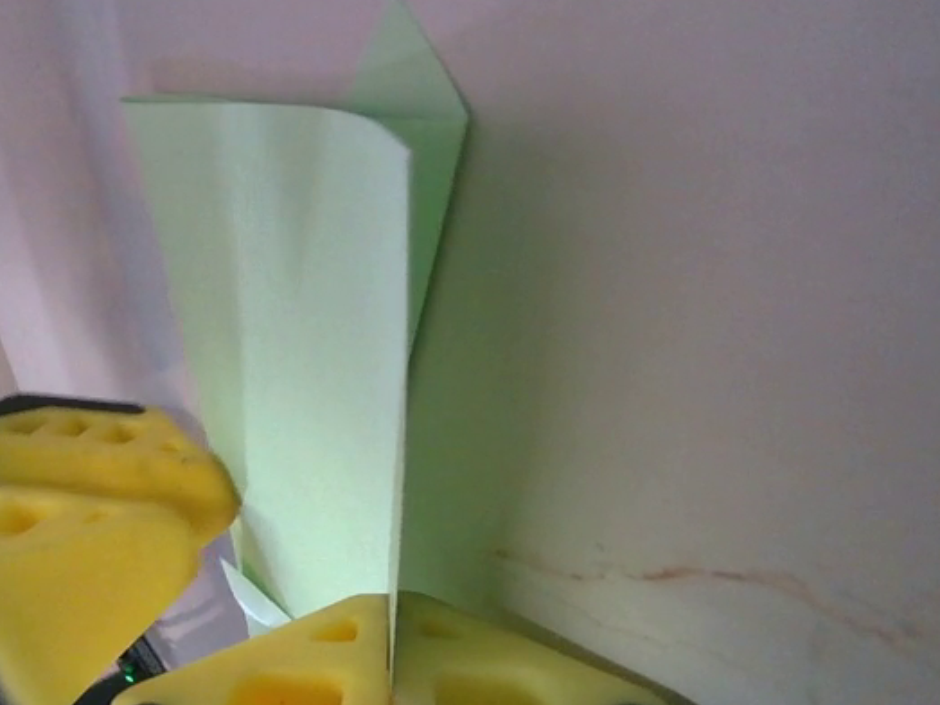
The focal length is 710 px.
Question: Estimate the straight-line distance from the gripper tips to the pale green paper at pixel x=279, y=204.
A. 5.8 cm
B. 3.3 cm
Answer: A

